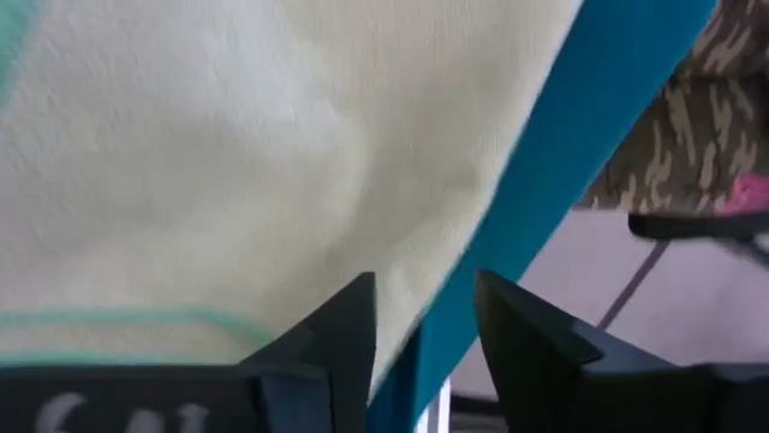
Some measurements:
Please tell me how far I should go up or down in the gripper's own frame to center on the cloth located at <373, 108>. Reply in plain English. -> In the end effector's frame, the vertical correction needed to align with the cloth located at <373, 108> is 4.5 centimeters up.
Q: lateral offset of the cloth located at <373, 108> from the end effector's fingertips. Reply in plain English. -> The horizontal offset in the image from the tool tip to the cloth located at <373, 108> is 1.6 centimeters to the left.
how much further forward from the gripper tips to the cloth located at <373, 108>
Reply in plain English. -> The along-axis distance from the fingertips to the cloth located at <373, 108> works out to 5.1 centimeters.
